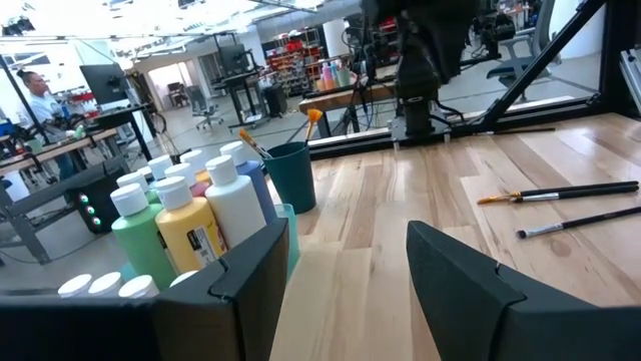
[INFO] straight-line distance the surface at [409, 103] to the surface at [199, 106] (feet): 13.9
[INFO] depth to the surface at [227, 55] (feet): 14.0
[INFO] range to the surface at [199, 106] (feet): 14.3
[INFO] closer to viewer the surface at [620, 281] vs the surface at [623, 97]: surface at [620, 281]
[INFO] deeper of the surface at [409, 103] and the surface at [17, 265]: surface at [17, 265]
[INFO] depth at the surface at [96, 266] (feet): 7.4
